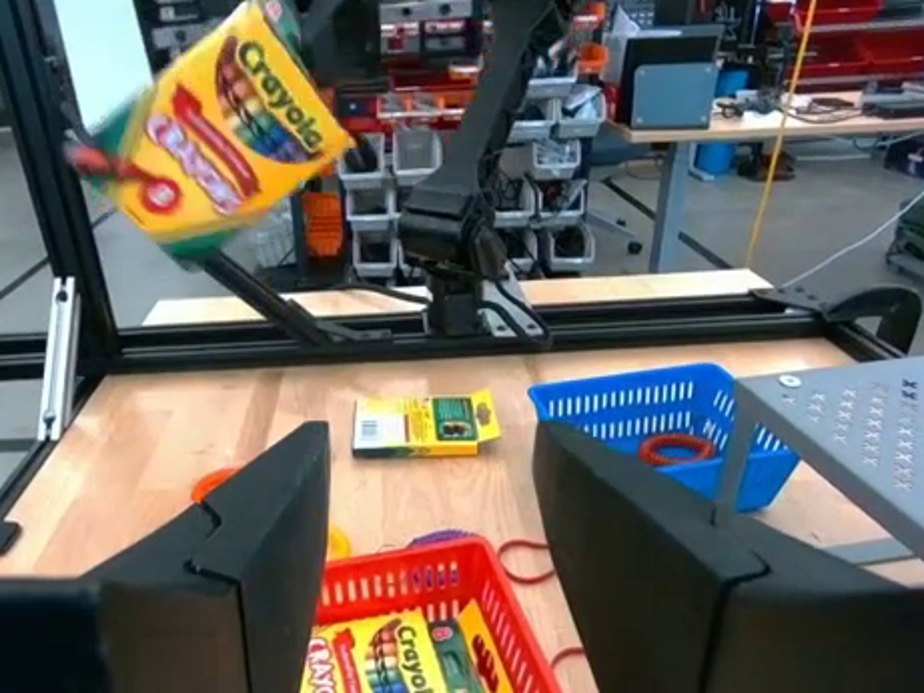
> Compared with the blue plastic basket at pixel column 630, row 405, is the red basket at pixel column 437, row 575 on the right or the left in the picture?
left
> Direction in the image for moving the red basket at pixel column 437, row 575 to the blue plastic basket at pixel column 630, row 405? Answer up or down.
up
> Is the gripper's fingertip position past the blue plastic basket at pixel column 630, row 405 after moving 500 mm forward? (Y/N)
Y
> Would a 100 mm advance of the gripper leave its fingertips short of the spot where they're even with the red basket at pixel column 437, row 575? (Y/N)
Y
